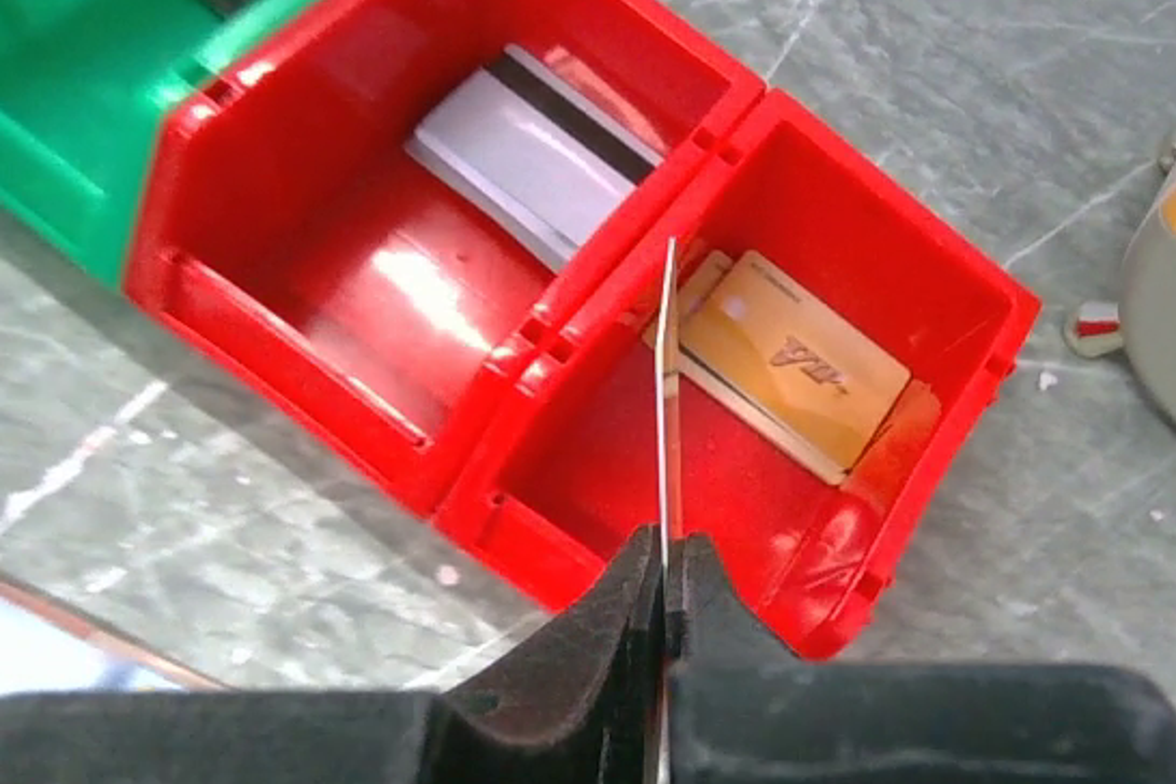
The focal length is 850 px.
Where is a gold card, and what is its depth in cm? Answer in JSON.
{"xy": [763, 332], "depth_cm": 34.1}
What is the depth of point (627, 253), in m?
0.26
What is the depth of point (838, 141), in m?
0.29
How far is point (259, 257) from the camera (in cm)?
29.9
